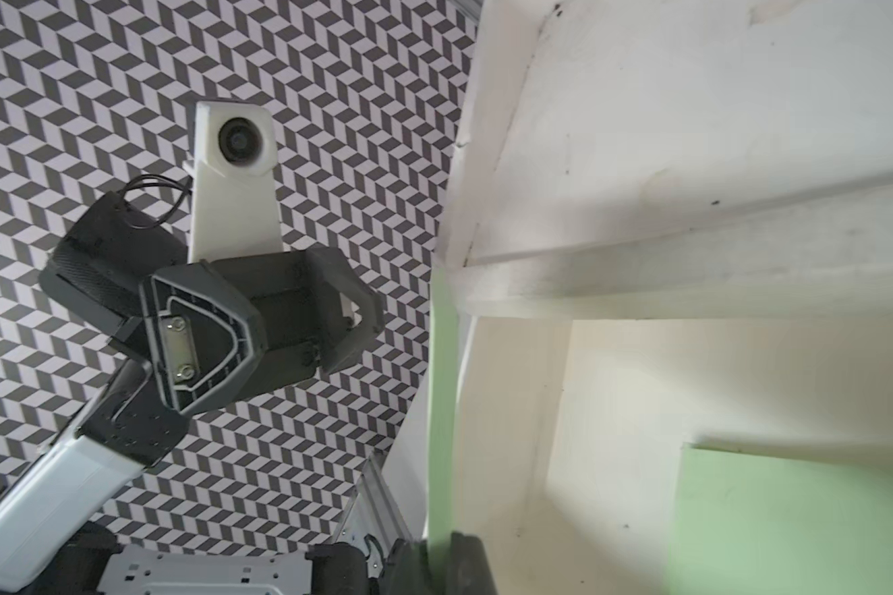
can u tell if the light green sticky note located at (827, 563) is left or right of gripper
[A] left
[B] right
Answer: [B] right
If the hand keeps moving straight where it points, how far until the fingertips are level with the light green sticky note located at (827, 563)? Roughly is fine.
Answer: 17 millimeters.
